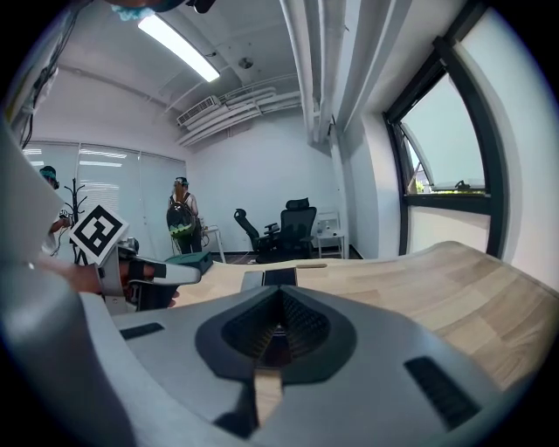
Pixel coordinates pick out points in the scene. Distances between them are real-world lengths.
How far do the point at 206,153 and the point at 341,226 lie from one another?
9.940 ft

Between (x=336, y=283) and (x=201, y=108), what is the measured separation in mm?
2829

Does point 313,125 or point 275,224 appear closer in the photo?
point 313,125

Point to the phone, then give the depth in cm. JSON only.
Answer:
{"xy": [272, 278], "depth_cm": 25.7}

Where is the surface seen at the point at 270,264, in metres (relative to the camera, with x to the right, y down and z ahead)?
(-0.037, 0.173, 0.514)

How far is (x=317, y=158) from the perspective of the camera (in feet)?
6.631

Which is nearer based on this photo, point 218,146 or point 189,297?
point 189,297

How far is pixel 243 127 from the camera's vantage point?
7.341 ft

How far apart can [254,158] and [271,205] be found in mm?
934

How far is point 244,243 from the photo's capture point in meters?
2.576

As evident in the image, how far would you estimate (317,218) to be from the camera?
2063 mm

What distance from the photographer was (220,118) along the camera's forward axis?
182.2cm

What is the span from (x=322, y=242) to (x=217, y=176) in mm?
2395

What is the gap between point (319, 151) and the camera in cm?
199.7

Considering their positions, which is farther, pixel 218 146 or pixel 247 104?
pixel 218 146

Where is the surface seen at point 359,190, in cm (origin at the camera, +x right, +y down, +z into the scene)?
(98.5, -38.5, 145.9)

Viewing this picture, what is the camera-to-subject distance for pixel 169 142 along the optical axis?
77.42 inches

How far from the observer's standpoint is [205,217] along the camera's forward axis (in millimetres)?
2705
